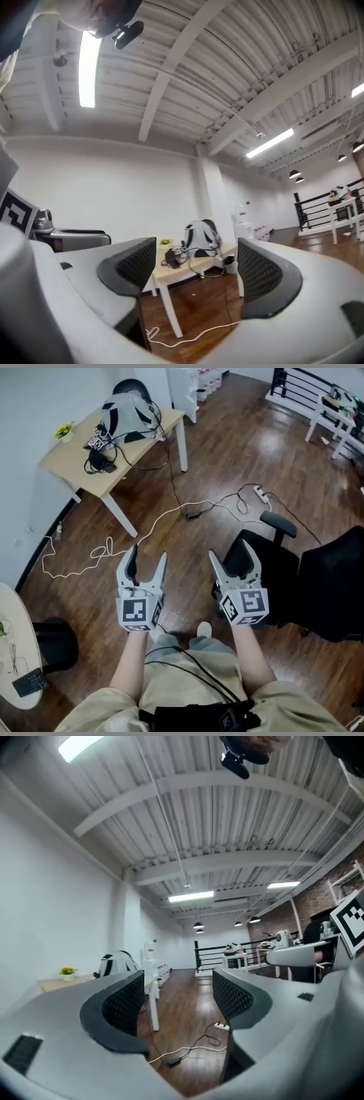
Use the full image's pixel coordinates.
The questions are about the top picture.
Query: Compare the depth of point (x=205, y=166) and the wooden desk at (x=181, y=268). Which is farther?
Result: point (x=205, y=166)
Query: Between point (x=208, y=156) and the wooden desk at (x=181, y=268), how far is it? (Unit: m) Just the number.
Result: 2.4
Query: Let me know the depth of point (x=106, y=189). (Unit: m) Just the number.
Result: 1.6
